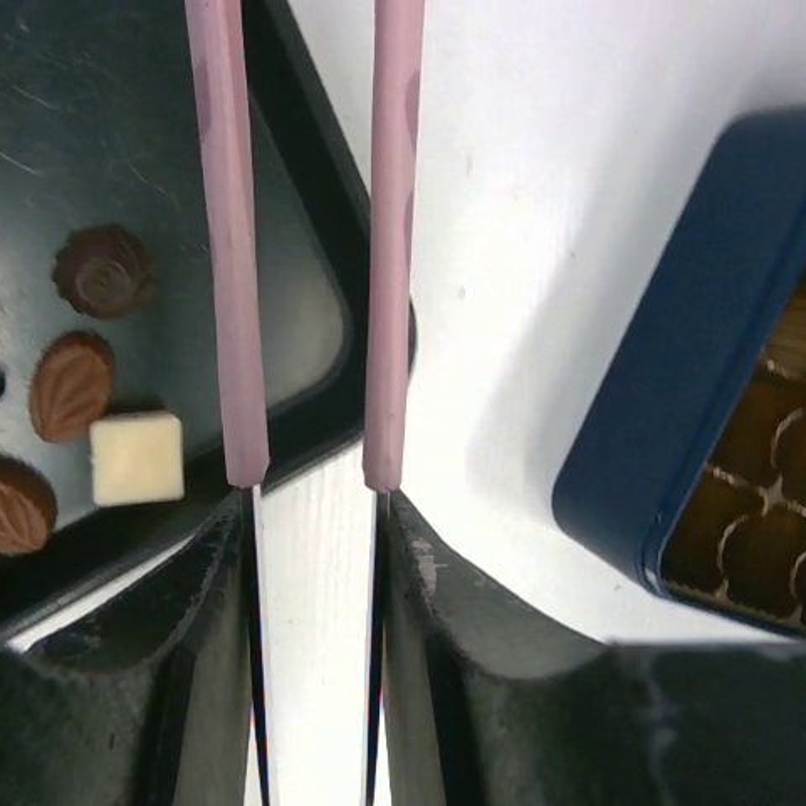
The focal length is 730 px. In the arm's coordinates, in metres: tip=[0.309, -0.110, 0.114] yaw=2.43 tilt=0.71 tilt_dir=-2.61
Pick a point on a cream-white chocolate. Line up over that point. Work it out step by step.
Cream-white chocolate: at (135, 440)
Spot straight below the gripper: (238, 396)
Error right in the image ≈ -0.035 m
Error up in the image ≈ -0.008 m
Image right, in the arm's axes = (cos(yaw), sin(yaw)) = (cos(2.43), sin(2.43)) = (-0.757, 0.653)
Image up, in the arm's axes = (-sin(yaw), cos(yaw)) = (-0.653, -0.757)
Move = error right × image right + error up × image up = -0.035 × (-0.757, 0.653) + (-0.008) × (-0.653, -0.757) = (0.032, -0.017) m
Goal = tip + move = (0.309, -0.110) + (0.032, -0.017) = (0.341, -0.127) m
Distance to move = √(0.032² + (-0.017)²) = 0.036 m
Lined up before moving (within 0.02 m)? 0.036 ≥ 0.02, so no
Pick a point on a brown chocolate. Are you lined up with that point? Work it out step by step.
Brown chocolate: at (104, 284)
Spot straight below the gripper: (238, 396)
Error right in the image ≈ -0.041 m
Error up in the image ≈ 0.040 m
Image right, in the arm's axes = (cos(yaw), sin(yaw)) = (cos(2.43), sin(2.43)) = (-0.757, 0.653)
Image up, in the arm's axes = (-sin(yaw), cos(yaw)) = (-0.653, -0.757)
Move = error right × image right + error up × image up = -0.041 × (-0.757, 0.653) + 0.040 × (-0.653, -0.757) = (0.005, -0.057) m
Goal = tip + move = (0.309, -0.110) + (0.005, -0.057) = (0.314, -0.167) m
Distance to move = √(0.005² + (-0.057)²) = 0.057 m
Lined up (within 0.02 m)? 0.057 ≥ 0.02, so no
